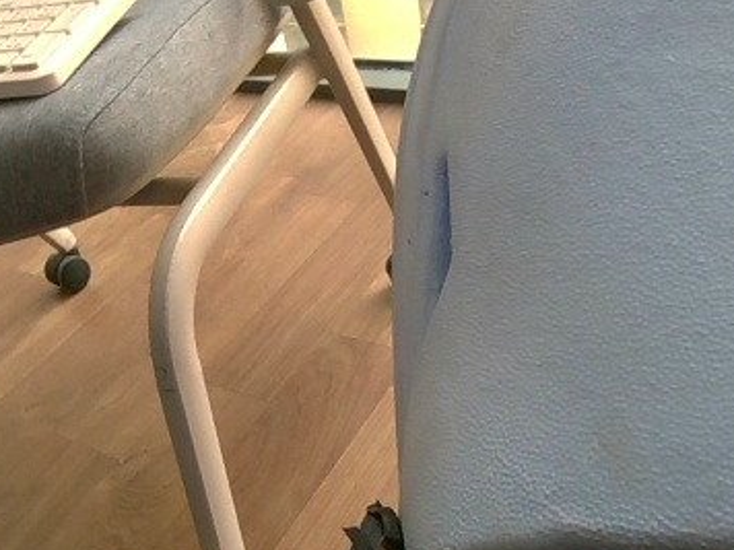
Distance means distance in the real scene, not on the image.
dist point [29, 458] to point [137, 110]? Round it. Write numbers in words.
fifty-nine centimetres
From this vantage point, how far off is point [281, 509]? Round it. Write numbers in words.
seventy-five centimetres
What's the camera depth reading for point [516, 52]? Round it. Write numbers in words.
ten centimetres
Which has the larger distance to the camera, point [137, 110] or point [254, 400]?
point [254, 400]
